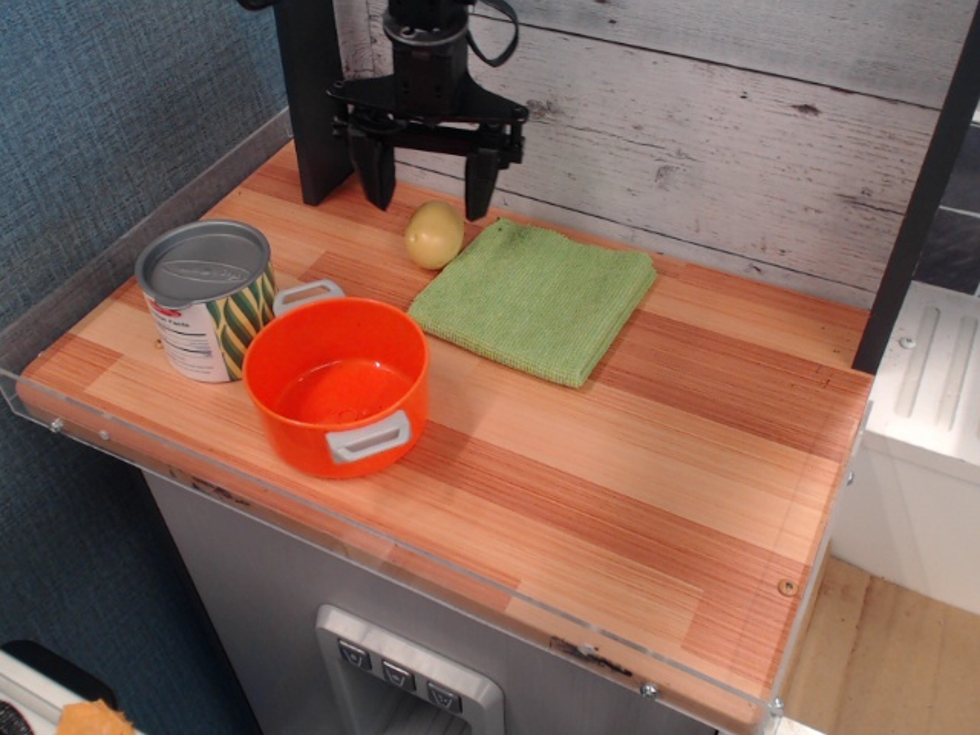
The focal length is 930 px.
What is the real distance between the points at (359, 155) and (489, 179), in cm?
6.9
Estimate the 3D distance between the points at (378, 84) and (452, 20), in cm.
6.5
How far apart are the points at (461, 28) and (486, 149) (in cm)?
6.3
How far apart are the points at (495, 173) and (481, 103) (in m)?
0.036
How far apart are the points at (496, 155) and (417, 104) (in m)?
0.047
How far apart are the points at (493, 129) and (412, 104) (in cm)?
4.4
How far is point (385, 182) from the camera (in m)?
0.514
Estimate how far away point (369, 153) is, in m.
0.483
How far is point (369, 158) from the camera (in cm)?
48.5
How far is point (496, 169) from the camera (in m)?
0.479
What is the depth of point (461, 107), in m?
0.465
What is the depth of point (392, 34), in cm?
42.4
